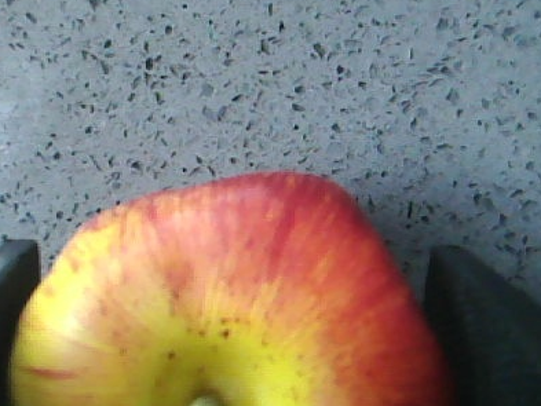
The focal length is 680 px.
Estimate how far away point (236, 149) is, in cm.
15.9
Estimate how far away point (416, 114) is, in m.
0.157
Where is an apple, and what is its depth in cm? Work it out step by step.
Location: (222, 326)
Opposite edges: (19, 323), (426, 323)
Apparent span = 426 - 19 = 407 px
Actual span ~ 5.7 cm
Depth = focal length * actual span / apparent span = 680 * 5.7 / 407 = 9.5 cm
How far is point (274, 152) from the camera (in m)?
0.158
